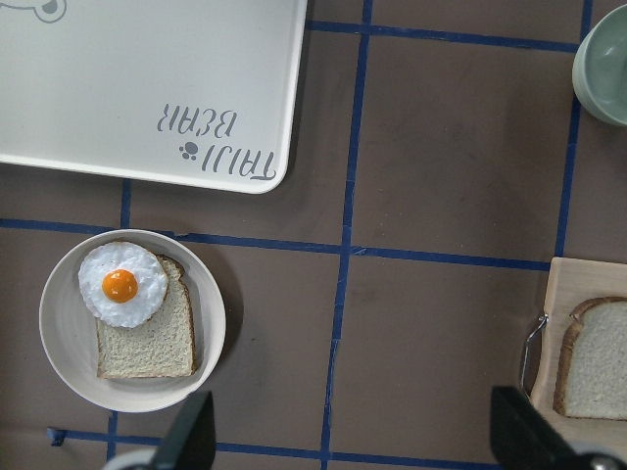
> to avoid bumping into the plate at pixel column 66, row 322, should the gripper go left or right?
a. right
b. left
a
> Give the sideways direction in the photo in which the bread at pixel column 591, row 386 must be moved to align with the gripper.
a. left
b. right
a
